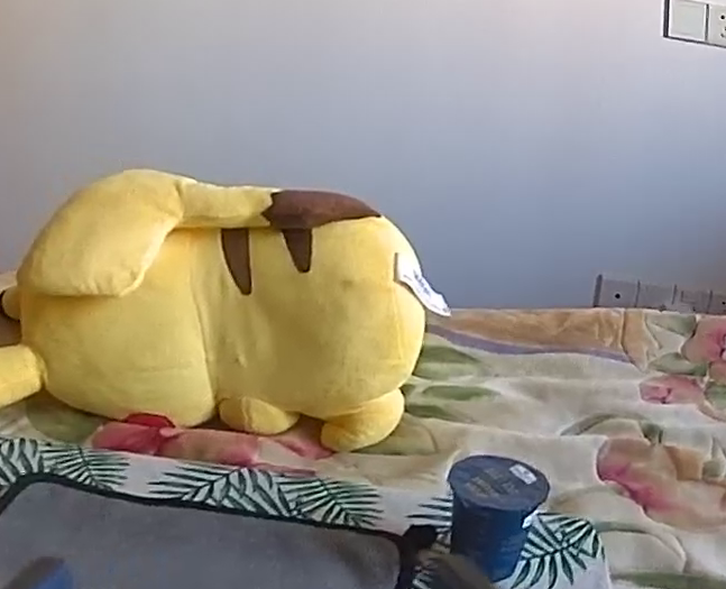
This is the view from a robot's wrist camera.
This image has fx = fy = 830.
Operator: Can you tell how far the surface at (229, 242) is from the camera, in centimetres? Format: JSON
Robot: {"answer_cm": 75.2}
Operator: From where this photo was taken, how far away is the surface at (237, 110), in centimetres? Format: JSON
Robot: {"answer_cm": 173.0}
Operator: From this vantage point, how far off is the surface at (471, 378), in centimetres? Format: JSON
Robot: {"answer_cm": 89.3}
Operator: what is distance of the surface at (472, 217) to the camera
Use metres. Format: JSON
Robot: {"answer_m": 1.738}
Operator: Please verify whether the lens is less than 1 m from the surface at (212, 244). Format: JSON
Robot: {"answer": true}
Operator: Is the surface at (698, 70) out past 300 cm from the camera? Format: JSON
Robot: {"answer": false}
